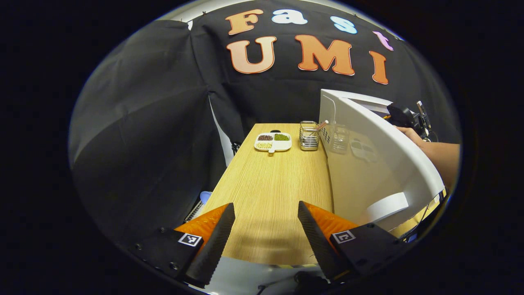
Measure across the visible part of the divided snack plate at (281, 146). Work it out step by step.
Actual size ~ 16.4 cm
Edge pixels: (254, 143), (291, 142)
Size in pixels = sqrt((291 - 254)**2 + (143 - 142)**2) = 37 px
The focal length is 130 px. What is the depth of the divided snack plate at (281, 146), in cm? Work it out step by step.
Distance = focal length * actual size / size in pixels = 130 * 16.4 / 37 = 57.6 cm
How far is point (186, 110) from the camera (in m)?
0.633
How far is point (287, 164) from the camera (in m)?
0.454
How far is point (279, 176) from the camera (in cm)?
40.3
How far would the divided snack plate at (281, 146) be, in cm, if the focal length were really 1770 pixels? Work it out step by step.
Distance = focal length * actual size / size in pixels = 1770 * 16.4 / 37 = 784.5 cm
